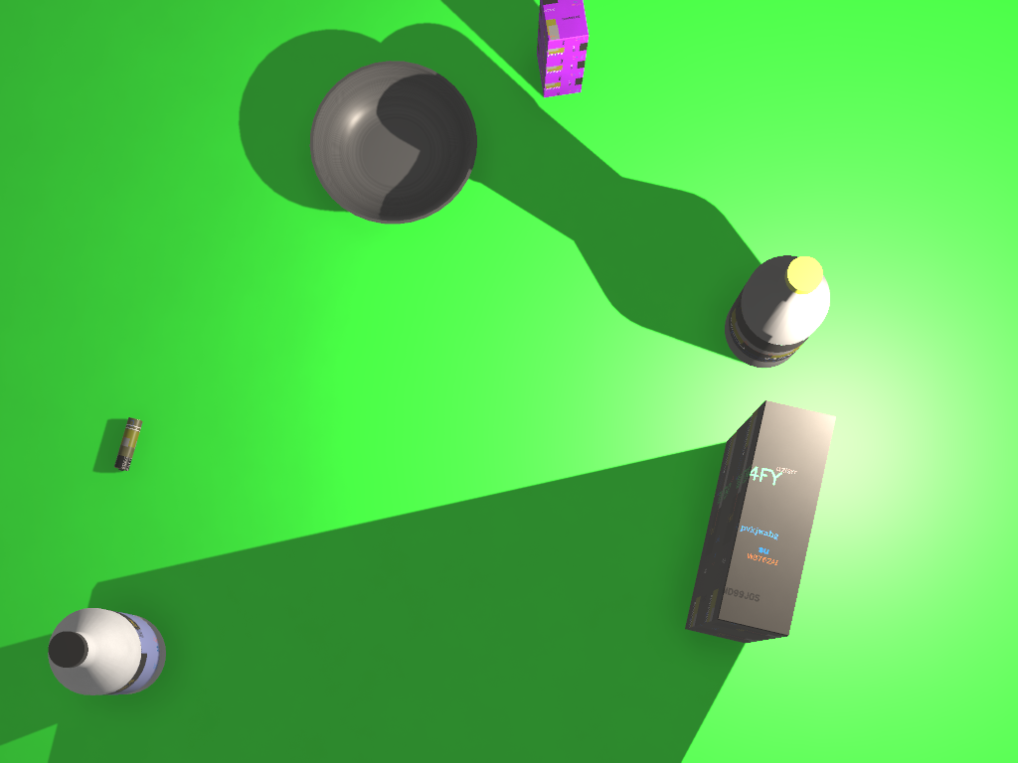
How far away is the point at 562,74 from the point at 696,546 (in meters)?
0.471

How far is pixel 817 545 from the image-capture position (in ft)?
7.118

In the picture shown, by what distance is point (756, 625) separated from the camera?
1.839 m

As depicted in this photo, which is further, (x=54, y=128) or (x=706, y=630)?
(x=54, y=128)

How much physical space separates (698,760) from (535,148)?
2.018ft

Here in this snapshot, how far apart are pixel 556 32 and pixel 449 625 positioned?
572 millimetres

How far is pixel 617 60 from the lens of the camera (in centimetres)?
223.3

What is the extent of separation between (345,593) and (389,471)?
0.125 metres

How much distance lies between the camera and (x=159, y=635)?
7.026ft

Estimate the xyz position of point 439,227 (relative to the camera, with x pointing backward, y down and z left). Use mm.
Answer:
(-2209, -152, 68)

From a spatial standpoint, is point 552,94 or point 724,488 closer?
point 724,488

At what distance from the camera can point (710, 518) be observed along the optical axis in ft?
7.091

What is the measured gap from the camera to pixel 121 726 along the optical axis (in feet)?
7.032

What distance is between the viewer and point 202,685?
7.050 feet

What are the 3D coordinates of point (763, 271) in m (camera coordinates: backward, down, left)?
(-2.000, -0.098, -0.225)

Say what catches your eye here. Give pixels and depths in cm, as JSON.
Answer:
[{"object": "bowl", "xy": [393, 142], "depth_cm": 221.6}]

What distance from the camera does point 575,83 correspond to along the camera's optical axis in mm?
2192
